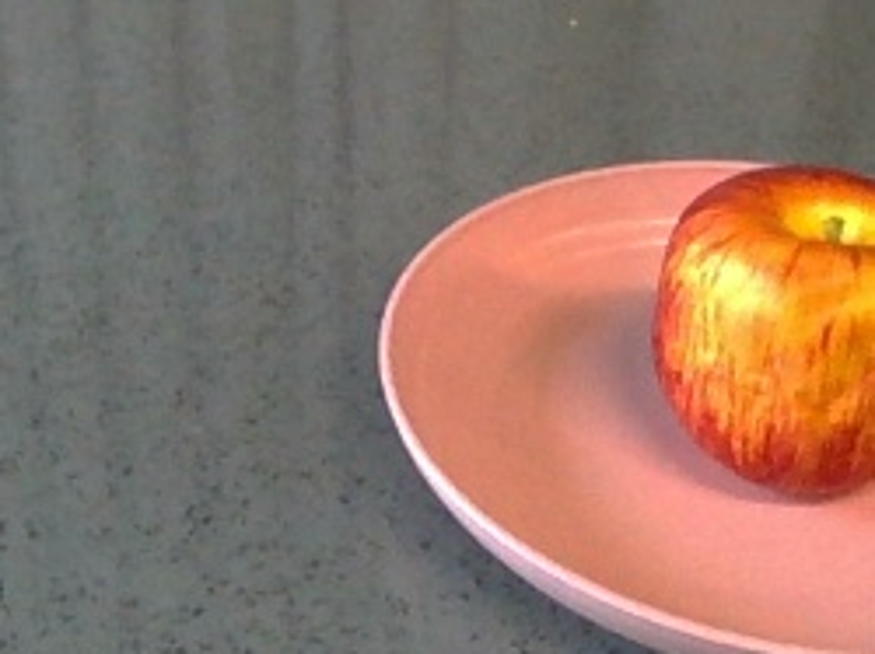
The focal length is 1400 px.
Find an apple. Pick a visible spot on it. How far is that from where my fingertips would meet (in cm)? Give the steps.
Where the fingertips would meet: pixel (534, 510), depth: about 10.2 cm
Apple: pixel (813, 302), depth: about 29.0 cm
Forward = object depth - fingertip depth = 29.0 - 10.2 = 18.8 cm
Right of the fingertips: about 7.5 cm
Down from the fingertips: about -0.3 cm
Straight-line distance = sqrt(forward^2 + right^2 + down^2) = sqrt(18.8^2 + 7.5^2 + (-0.3)^2) = 20.2 cm
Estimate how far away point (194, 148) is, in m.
0.487
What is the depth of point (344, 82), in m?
0.541
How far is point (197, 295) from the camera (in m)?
0.405
